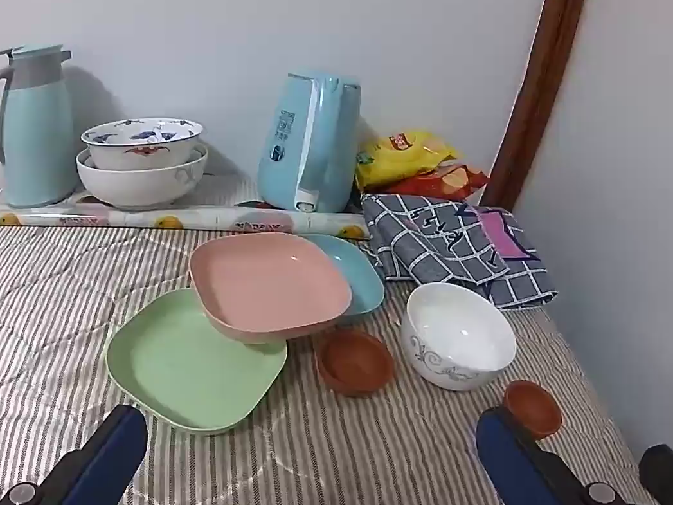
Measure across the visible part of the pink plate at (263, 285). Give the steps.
Physical size ~ 13.9 cm
Edge pixels: (199, 296), (340, 274)
Apparent size = sqrt((340 - 199)**2 + (296 - 274)**2) = 143 px
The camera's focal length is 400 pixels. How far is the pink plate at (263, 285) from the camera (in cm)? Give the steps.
Depth = focal length * physical size / apparent size = 400 * 13.9 / 143 = 38.9 cm
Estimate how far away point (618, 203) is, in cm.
48.5
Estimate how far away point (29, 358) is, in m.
0.305
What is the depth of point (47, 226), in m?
0.454
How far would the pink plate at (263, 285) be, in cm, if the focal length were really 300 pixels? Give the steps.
Depth = focal length * physical size / apparent size = 300 * 13.9 / 143 = 29.2 cm
